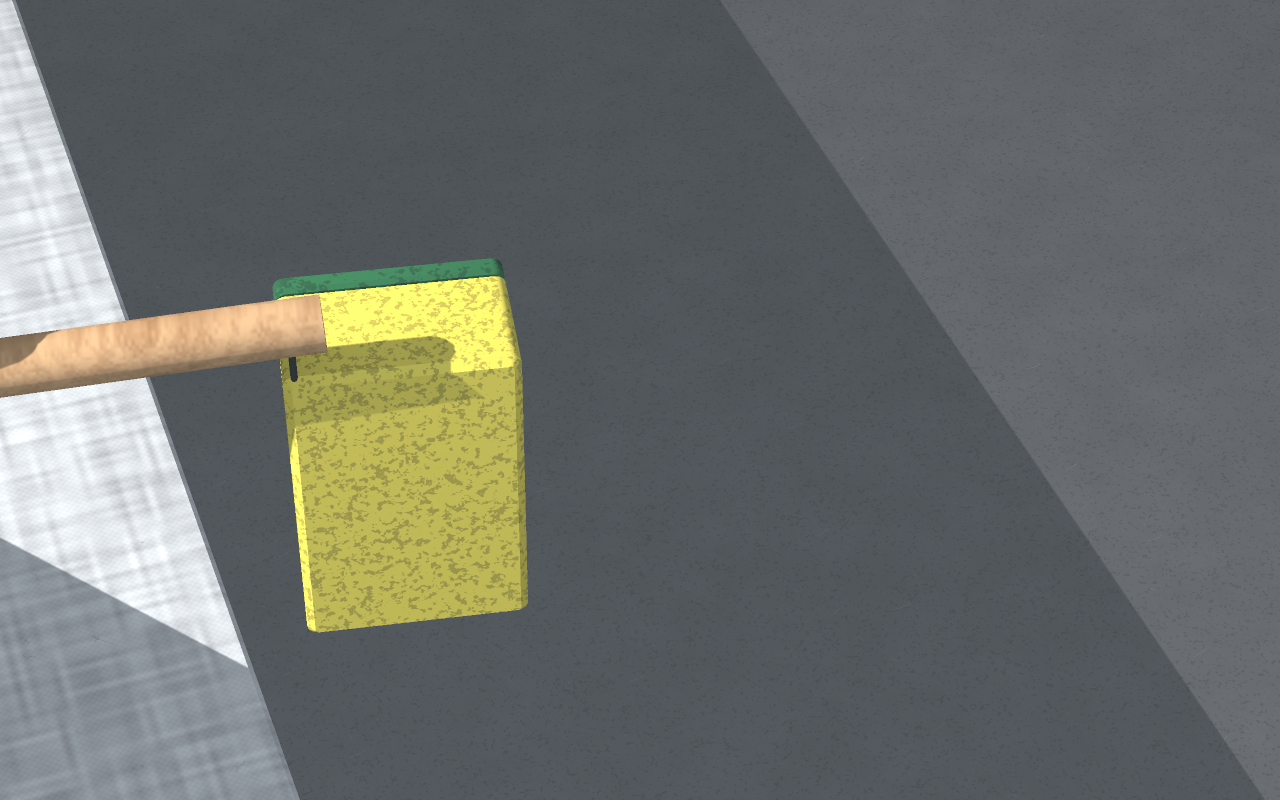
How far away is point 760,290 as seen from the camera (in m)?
2.423

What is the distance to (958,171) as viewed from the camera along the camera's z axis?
8.358 ft

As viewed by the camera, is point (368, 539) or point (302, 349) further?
point (368, 539)

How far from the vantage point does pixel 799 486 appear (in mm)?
2244

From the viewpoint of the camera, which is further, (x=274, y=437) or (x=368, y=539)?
(x=274, y=437)

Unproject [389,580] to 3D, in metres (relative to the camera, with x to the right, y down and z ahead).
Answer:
(-0.063, 0.045, 0.710)

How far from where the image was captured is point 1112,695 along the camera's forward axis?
6.824 ft

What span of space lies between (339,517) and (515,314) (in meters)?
1.710

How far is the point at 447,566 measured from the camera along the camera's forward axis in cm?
71.0

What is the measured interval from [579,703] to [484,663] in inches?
3.21

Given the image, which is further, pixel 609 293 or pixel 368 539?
pixel 609 293

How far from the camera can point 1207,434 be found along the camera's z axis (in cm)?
228.9

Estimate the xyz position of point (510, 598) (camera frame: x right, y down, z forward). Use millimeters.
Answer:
(-33, 51, 721)

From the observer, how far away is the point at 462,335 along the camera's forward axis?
0.674 metres

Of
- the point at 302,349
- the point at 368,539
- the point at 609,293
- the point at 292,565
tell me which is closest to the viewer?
the point at 302,349

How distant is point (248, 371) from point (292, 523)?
18.7 centimetres

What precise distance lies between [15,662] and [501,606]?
0.430m

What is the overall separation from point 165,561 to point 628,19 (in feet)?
5.428

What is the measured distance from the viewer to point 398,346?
671 mm

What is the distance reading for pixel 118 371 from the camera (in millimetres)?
644

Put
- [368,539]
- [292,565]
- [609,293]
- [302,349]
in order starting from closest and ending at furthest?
1. [302,349]
2. [368,539]
3. [292,565]
4. [609,293]

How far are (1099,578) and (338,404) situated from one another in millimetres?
1565

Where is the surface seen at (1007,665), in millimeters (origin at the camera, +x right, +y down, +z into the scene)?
(273, 197, 2102)
